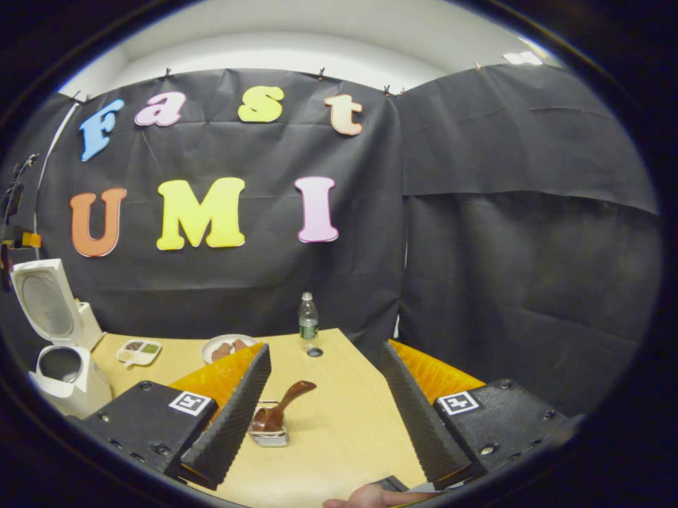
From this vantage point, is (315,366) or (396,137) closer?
(315,366)

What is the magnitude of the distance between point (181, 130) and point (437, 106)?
4.192 feet

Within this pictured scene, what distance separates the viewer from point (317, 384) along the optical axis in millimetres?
503

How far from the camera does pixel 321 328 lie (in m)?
0.979

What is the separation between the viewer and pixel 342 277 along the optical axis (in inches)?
39.70

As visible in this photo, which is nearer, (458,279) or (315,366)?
(315,366)

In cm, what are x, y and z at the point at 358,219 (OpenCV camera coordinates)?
(9.0, -18.2, 103.4)

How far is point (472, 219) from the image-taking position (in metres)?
0.807

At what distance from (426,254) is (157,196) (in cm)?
120.0

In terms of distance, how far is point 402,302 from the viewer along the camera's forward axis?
1123 millimetres

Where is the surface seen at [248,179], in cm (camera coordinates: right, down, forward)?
(-36.1, -34.7, 83.1)

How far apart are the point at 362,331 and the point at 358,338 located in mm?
47

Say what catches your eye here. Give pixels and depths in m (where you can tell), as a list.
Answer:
- pale wooden bench [350,437]
- brown wooden spoon [301,389]
- small wire chopstick holder [270,435]
- small compartment tray [138,351]
- green label [308,321]: 0.664 m

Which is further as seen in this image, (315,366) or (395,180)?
(395,180)

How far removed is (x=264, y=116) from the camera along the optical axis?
829 millimetres

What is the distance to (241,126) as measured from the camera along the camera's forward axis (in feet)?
2.576

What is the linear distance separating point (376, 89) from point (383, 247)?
1.175 m

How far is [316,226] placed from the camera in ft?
3.051
